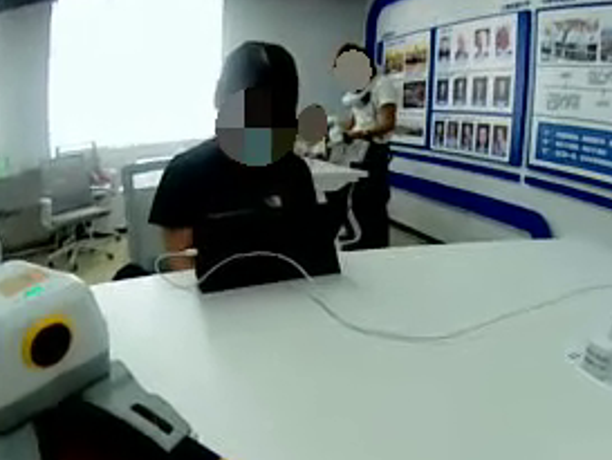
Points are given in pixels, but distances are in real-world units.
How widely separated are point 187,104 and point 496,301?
4.40 m

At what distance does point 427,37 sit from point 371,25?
1.17m

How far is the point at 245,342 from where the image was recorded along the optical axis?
1.744 ft

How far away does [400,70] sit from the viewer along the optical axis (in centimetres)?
430.1

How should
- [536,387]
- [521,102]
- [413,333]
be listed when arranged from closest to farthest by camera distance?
[536,387]
[413,333]
[521,102]

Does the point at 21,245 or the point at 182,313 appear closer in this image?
the point at 182,313

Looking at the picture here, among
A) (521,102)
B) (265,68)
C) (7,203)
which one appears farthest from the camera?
(7,203)

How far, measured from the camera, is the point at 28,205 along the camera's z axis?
401.6cm

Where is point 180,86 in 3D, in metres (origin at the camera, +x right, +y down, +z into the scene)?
(-1.256, -1.481, 4.499)

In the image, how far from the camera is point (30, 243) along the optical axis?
4095mm

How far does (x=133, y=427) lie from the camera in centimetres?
20.9

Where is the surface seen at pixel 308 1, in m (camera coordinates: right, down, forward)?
(-0.038, -2.518, 4.729)

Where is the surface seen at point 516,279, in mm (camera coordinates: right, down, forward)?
(360, 74, 752)

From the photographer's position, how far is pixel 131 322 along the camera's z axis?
0.60 m

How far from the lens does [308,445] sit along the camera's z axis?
1.137 ft

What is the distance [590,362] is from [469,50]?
3.33m

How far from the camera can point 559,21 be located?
93.94 inches

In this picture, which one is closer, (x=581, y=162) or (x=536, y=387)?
(x=536, y=387)

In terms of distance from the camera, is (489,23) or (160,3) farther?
(160,3)

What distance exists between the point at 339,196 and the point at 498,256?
157.6 cm

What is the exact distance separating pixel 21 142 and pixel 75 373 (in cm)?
484.1

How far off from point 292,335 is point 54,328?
38.4cm

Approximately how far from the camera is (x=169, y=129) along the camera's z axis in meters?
4.55
